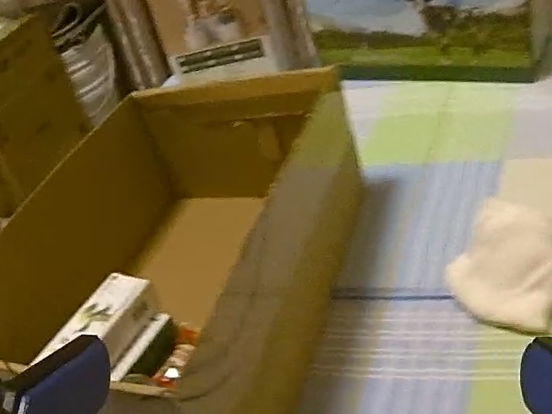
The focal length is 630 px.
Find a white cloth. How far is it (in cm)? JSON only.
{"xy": [507, 278], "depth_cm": 42.2}
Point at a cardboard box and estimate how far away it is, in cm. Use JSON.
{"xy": [221, 195], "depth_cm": 63.6}
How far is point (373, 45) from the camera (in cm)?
74.2
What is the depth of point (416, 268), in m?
0.491
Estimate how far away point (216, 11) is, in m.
0.721
